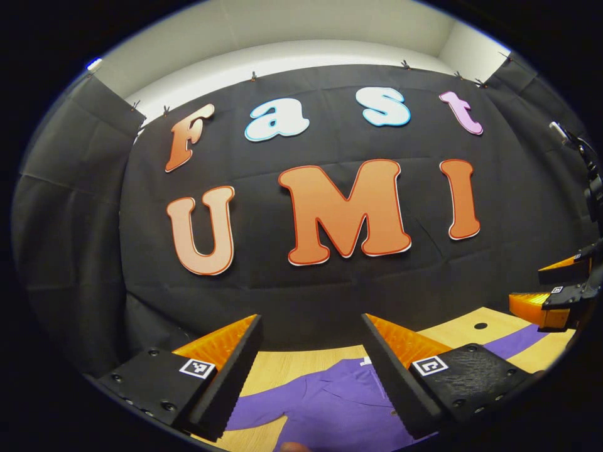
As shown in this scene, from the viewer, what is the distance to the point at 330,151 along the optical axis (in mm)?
597

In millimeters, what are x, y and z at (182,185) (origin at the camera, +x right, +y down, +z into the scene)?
(-471, -184, 682)

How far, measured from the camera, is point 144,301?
25.68 inches

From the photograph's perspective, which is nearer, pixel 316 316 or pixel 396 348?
pixel 396 348

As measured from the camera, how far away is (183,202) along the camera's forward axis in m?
0.674

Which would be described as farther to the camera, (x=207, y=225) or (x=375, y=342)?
(x=207, y=225)

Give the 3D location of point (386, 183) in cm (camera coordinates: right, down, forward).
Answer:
(25.3, -14.6, 55.0)

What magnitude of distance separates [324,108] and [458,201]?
0.565 m

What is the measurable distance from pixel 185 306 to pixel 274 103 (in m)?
0.965

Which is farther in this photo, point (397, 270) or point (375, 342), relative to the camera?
point (397, 270)

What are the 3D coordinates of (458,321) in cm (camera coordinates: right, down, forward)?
(66.3, 45.8, 56.2)

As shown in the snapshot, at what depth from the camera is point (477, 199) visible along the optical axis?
1.503 ft

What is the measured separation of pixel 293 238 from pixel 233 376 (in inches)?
21.37

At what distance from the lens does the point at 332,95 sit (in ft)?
1.893

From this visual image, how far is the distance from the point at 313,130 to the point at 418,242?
53.2 cm

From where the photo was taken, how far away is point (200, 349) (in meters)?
0.083

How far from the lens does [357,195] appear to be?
57.1 cm

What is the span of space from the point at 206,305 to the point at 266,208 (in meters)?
0.475

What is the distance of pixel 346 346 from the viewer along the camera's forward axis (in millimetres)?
619

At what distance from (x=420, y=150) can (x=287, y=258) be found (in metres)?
0.564

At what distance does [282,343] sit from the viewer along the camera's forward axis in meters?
0.636
